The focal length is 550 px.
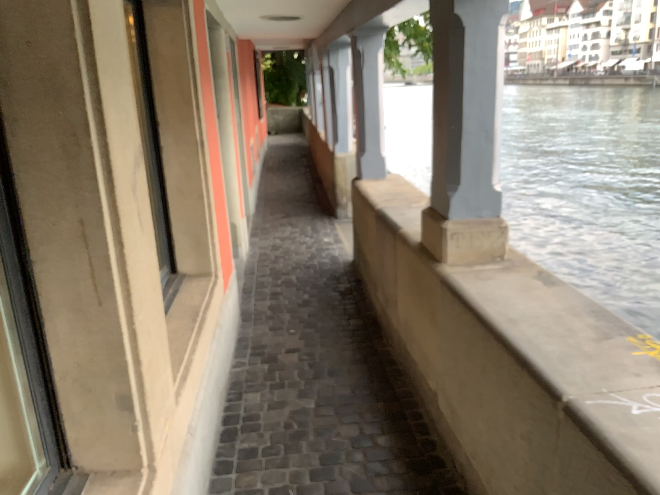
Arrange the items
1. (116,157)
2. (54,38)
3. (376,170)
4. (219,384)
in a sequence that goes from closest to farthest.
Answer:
1. (54,38)
2. (116,157)
3. (219,384)
4. (376,170)

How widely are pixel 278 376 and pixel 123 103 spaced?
1908 millimetres

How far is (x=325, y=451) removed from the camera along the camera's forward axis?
2.31 m

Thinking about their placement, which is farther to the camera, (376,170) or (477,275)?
(376,170)

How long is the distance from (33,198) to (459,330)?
4.77ft

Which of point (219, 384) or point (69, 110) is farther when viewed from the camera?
point (219, 384)

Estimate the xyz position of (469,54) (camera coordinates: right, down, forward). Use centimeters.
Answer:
(57, -76, 218)

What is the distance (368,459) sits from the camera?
7.41 ft

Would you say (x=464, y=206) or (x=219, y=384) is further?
(x=219, y=384)

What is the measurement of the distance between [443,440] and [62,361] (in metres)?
1.58

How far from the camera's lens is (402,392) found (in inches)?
110

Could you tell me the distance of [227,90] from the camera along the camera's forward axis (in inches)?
179

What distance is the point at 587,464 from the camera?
125 cm

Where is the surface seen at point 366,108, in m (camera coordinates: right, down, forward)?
(0.33, -1.11, 4.39)

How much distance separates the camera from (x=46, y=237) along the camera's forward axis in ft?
4.25

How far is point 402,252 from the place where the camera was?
289 centimetres

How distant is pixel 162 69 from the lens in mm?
2641

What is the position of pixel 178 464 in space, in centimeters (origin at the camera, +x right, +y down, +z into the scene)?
(-44, 65, 166)

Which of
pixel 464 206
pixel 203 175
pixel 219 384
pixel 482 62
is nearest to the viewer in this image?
pixel 482 62

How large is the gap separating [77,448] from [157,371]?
279 mm

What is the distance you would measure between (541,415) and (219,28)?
12.4ft

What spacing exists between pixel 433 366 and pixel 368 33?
2.78 metres

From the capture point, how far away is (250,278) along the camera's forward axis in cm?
457
